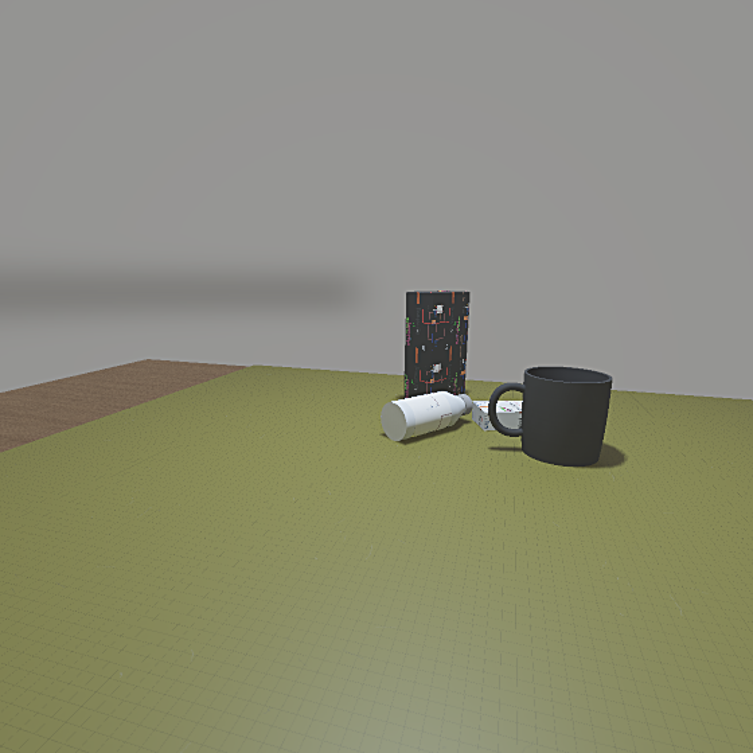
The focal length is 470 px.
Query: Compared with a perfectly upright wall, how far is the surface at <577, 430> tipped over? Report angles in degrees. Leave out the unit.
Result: 3
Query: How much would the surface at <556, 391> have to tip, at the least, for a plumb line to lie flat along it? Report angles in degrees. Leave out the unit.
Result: 0
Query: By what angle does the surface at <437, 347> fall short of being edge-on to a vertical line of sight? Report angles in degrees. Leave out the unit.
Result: 0
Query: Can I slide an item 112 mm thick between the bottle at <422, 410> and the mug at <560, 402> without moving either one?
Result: no
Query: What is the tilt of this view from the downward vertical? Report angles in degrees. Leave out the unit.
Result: 78
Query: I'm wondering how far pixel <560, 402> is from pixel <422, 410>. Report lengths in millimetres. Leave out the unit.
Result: 164
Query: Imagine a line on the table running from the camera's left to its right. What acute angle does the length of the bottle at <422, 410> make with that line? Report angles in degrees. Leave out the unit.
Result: 39
